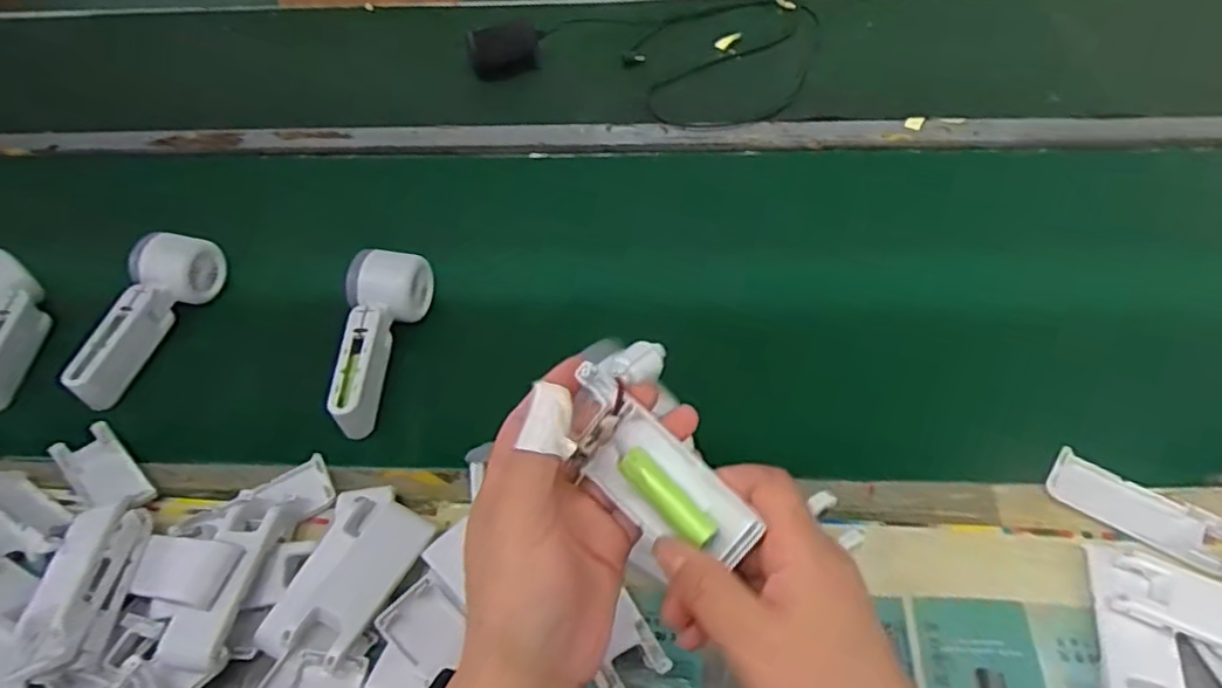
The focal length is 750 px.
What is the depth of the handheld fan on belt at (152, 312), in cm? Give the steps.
Edges: (208, 239), (67, 390)
True span ≈ 17.8 cm
Span in the image = √((208 − 67)² + (390 − 239)²) = 207 px
Depth = focal length × true span ÷ span in the image = 750 × 17.8 ÷ 207 = 64.5 cm
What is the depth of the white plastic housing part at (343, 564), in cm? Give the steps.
Edges: (390, 499), (278, 660)
True span ≈ 12.1 cm
Span in the image = √((390 − 278)² + (660 − 499)²) = 196 px
Depth = focal length × true span ÷ span in the image = 750 × 12.1 ÷ 196 = 46.3 cm
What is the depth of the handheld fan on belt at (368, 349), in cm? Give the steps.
Edges: (395, 251), (365, 438)
True span ≈ 15.3 cm
Span in the image = √((395 − 365)² + (438 − 251)²) = 189 px
Depth = focal length × true span ÷ span in the image = 750 × 15.3 ÷ 189 = 60.7 cm
